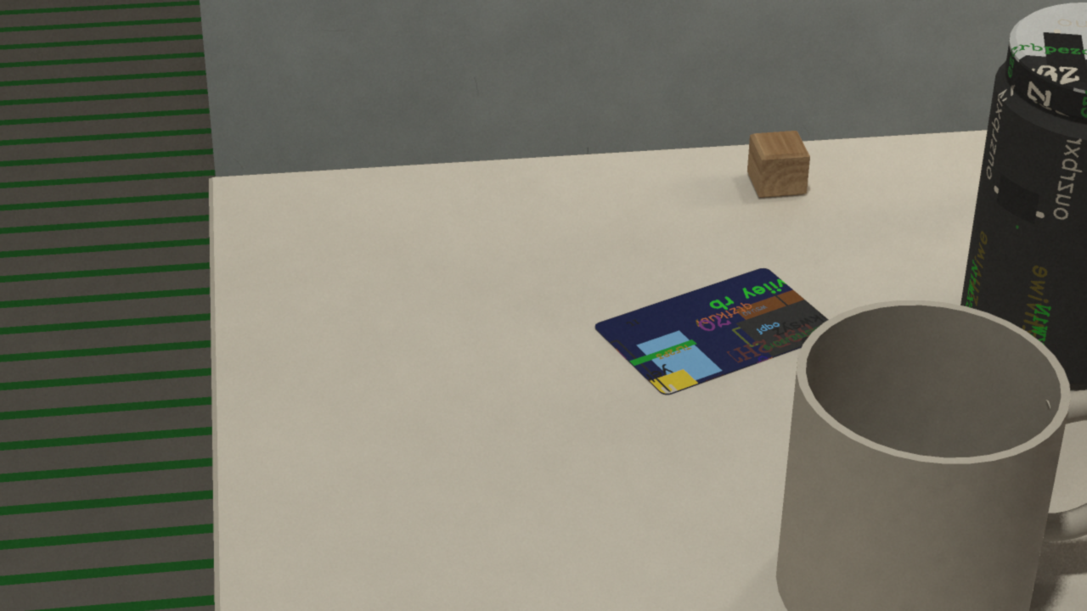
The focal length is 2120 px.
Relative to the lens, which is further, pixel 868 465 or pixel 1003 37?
pixel 1003 37

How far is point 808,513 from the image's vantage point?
692mm

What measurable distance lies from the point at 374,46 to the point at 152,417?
2.593 ft

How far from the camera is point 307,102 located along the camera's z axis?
134.0 cm

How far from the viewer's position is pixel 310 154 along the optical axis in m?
1.36

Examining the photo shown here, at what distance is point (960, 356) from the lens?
0.73 m

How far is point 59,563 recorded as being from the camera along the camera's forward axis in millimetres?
1848

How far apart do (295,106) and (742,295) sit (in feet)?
1.76

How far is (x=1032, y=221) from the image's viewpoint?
0.79m

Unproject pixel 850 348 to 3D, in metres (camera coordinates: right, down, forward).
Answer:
(0.105, 0.015, 0.722)

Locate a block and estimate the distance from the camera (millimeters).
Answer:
(778, 164), 931 millimeters

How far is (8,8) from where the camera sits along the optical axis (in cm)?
270.1

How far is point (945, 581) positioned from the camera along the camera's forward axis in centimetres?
67.8

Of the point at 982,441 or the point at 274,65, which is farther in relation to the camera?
the point at 274,65

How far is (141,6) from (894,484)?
2187 mm

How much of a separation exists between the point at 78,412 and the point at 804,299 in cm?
127.6

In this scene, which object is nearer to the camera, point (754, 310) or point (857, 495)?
point (857, 495)

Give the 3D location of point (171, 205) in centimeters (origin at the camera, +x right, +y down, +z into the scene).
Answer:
(-40.8, -10.9, 232.3)
